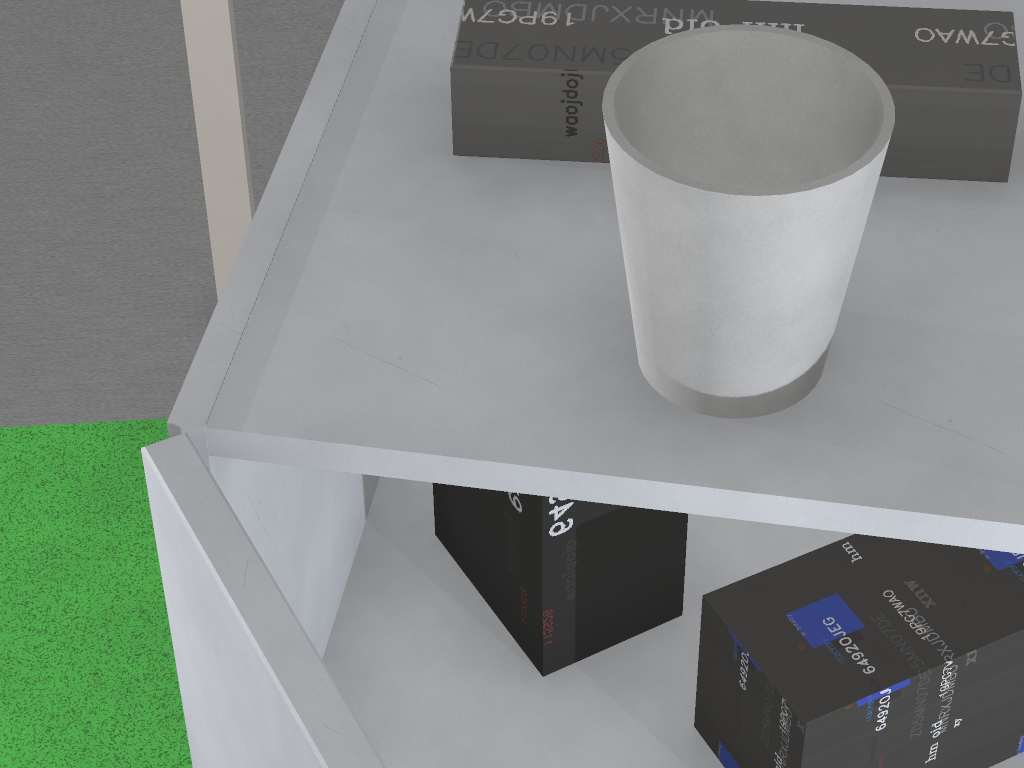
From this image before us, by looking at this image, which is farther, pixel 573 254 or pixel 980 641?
pixel 980 641

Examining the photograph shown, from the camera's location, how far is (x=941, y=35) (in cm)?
75.2

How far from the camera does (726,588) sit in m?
0.798

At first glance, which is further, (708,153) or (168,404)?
(168,404)

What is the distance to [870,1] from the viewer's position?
32.74 inches

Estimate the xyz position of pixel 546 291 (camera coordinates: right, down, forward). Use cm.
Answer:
(1.1, -2.8, 71.6)

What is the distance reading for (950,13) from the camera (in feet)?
2.498

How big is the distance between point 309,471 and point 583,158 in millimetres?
149

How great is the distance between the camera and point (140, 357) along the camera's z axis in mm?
2661

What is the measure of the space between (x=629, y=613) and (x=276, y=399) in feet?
0.753

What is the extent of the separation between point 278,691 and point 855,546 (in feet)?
0.906

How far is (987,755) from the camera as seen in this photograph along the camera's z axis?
82.3cm

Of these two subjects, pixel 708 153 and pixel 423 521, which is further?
pixel 423 521

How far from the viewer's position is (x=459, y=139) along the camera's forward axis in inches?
29.99

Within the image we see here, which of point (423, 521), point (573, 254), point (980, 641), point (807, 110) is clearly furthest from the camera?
point (423, 521)

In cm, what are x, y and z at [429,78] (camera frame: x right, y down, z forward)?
(-2.8, -10.4, 80.0)

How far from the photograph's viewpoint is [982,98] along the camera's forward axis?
0.732 m

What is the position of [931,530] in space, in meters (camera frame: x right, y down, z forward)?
(0.116, 0.040, 0.648)

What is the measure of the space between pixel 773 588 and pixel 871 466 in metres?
0.148

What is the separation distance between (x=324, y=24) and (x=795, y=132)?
253.8 centimetres

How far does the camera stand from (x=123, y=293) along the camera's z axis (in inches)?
108.07

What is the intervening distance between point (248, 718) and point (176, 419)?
8.9 centimetres

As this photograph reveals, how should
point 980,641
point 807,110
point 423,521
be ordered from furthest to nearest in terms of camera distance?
1. point 423,521
2. point 980,641
3. point 807,110
